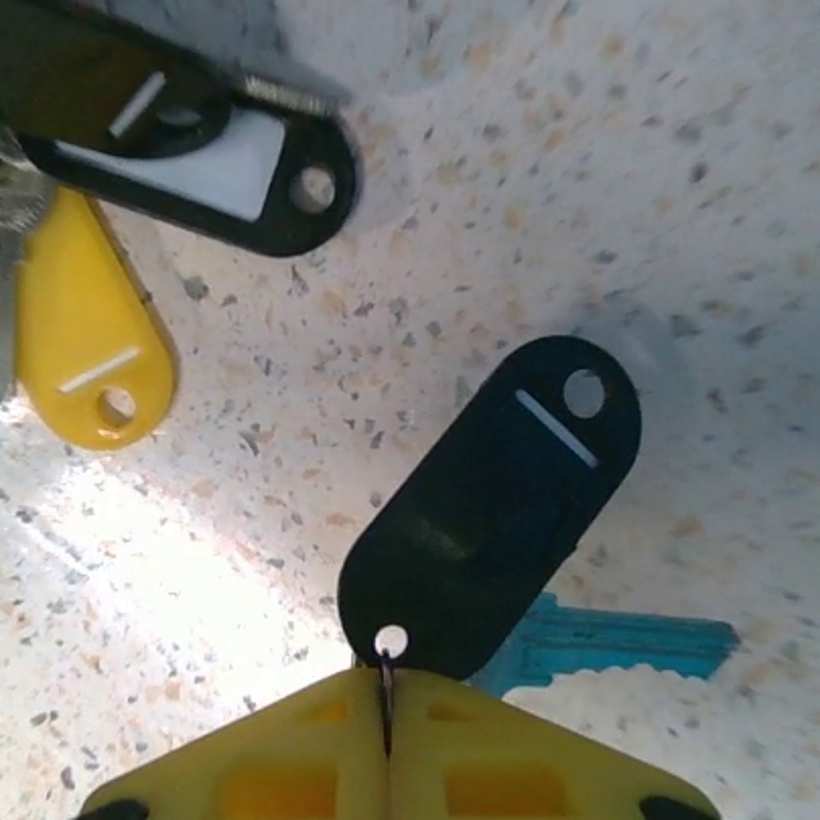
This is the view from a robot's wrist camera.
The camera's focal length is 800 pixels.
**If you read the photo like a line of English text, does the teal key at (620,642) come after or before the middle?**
after

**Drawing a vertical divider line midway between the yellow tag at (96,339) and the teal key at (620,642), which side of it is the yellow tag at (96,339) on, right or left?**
left

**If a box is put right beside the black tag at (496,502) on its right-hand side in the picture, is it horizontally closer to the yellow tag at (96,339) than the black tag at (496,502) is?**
no

